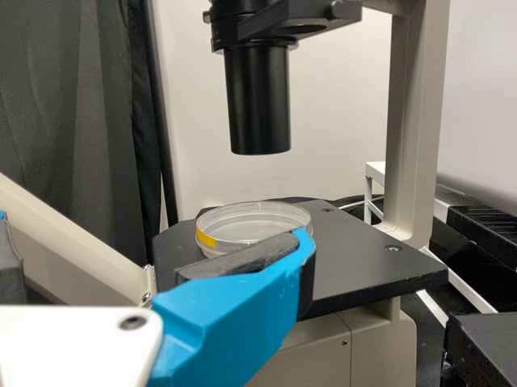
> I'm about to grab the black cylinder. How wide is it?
Best guess: 4.2 centimeters.
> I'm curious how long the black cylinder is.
Best guess, 7.0 centimeters.
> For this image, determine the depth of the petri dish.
I'd estimate 28.3 centimeters.
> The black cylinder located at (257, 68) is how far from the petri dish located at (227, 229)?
Roughly 12.1 centimeters in a straight line.
